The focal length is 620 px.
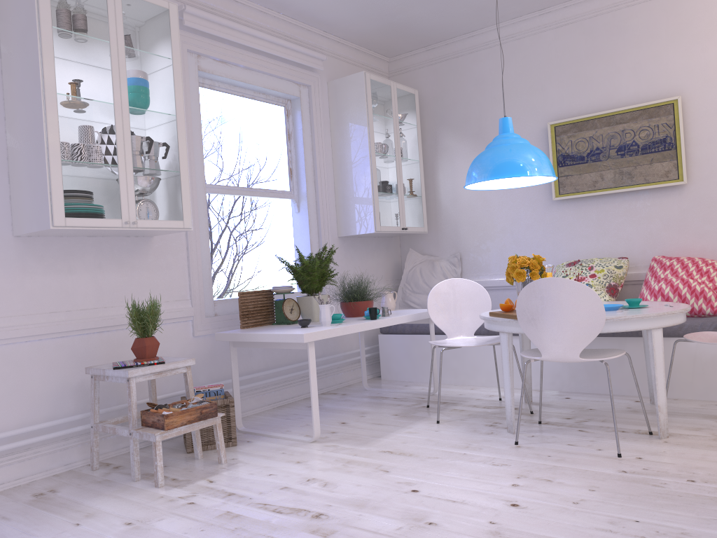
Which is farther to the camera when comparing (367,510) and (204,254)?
(204,254)

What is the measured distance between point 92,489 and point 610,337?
322 cm

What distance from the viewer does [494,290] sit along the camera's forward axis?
213 inches

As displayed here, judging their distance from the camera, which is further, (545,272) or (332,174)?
(332,174)

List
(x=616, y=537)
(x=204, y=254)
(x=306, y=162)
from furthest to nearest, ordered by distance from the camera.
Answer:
(x=306, y=162) > (x=204, y=254) > (x=616, y=537)

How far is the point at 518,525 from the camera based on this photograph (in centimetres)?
220

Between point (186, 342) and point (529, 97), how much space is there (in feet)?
11.1

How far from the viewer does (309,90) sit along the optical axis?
16.7 ft

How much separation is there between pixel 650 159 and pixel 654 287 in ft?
3.27

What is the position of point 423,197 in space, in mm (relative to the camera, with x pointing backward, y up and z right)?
(-5631, 645, 594)

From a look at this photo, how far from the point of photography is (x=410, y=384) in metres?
4.99

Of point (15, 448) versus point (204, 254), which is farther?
point (204, 254)

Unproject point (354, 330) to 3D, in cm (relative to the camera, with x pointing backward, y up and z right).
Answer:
(-371, -37, -2)

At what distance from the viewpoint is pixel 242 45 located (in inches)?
177

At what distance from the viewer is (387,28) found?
16.9ft

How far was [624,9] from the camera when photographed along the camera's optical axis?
4689mm

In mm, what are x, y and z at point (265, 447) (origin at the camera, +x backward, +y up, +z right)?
(-3435, -986, -517)

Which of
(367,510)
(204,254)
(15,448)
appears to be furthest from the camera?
(204,254)

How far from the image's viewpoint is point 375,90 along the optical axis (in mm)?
5116

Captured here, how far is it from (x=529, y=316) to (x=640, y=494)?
3.17 ft

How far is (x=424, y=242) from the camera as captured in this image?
5829 mm

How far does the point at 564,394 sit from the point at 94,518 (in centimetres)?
300

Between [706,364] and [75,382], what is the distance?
3685mm
